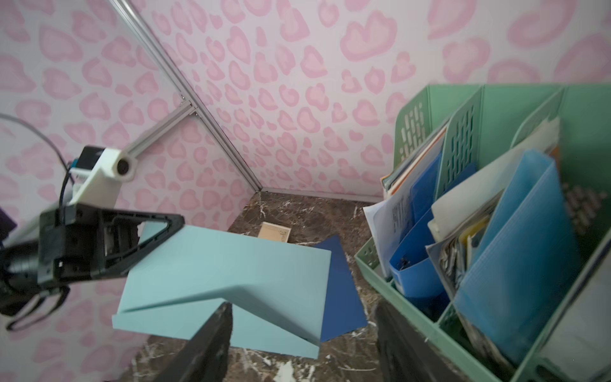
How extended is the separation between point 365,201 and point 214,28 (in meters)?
0.57

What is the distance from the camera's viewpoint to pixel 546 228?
0.21 meters

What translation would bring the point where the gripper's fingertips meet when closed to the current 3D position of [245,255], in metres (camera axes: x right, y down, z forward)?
(-0.065, 0.016, 0.144)

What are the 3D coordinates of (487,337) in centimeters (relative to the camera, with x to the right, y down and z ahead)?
(21.4, 15.8, 24.8)

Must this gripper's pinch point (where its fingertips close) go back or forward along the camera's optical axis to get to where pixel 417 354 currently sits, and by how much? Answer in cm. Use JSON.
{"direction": "back", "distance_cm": 3.0}

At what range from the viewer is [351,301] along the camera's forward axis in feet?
1.50

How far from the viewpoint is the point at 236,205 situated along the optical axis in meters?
0.90

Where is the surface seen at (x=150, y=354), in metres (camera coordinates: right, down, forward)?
(-0.431, 0.428, 0.601)

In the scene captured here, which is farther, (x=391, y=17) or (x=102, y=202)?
(x=391, y=17)

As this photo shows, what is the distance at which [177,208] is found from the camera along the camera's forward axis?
733 millimetres

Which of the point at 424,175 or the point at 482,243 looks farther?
the point at 424,175

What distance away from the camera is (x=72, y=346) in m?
0.56

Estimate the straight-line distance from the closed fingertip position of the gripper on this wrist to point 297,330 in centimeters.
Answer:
15.3

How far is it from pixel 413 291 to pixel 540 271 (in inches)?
5.77

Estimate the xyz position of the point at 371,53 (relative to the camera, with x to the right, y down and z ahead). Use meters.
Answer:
(0.127, -0.239, 0.396)

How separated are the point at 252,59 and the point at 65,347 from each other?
83.8 centimetres

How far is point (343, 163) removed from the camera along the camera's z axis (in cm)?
61.9

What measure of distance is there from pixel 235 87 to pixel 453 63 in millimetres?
527

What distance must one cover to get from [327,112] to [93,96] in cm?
61.2

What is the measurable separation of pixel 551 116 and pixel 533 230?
147 mm

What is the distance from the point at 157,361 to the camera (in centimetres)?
57.6

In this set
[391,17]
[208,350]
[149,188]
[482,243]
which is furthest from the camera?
[149,188]

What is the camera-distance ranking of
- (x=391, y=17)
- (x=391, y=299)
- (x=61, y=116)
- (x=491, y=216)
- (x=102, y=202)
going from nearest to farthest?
(x=491, y=216) → (x=102, y=202) → (x=391, y=17) → (x=391, y=299) → (x=61, y=116)

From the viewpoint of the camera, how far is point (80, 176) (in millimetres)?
243

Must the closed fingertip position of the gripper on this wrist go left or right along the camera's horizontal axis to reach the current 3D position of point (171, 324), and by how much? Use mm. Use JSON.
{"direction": "left", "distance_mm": 135}

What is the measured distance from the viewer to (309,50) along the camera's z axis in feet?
1.47

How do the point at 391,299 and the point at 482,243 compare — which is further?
the point at 391,299
